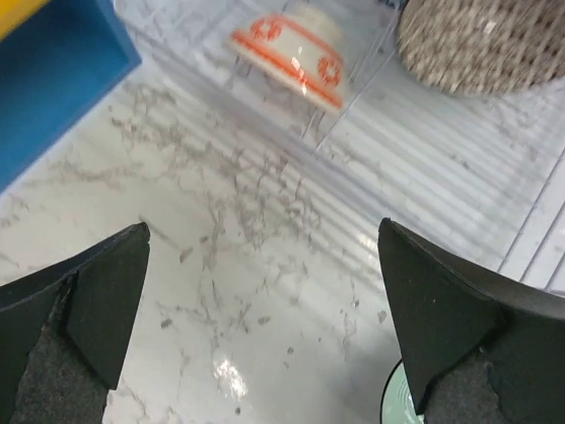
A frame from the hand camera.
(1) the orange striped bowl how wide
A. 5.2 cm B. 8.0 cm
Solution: B.
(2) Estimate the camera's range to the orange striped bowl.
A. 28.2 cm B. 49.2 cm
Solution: A.
